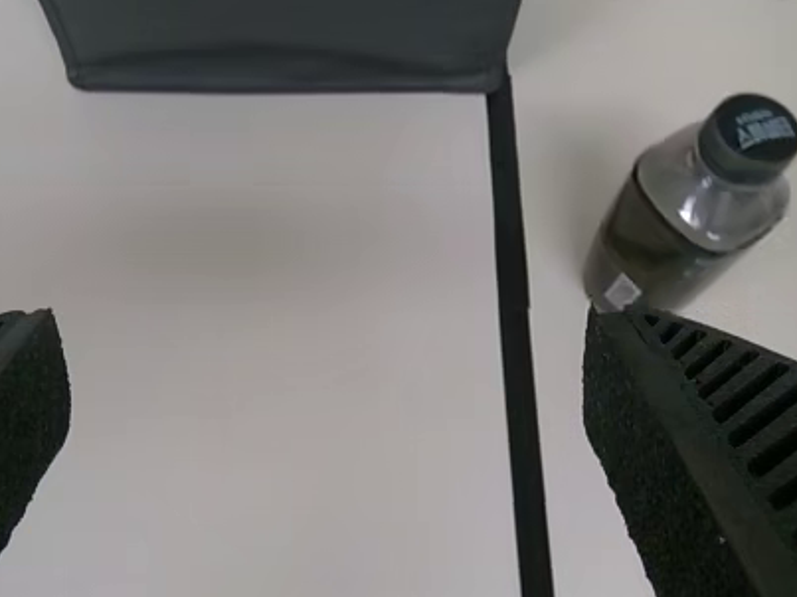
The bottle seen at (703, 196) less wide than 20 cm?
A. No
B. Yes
B
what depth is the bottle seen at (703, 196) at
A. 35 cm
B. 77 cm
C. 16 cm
A
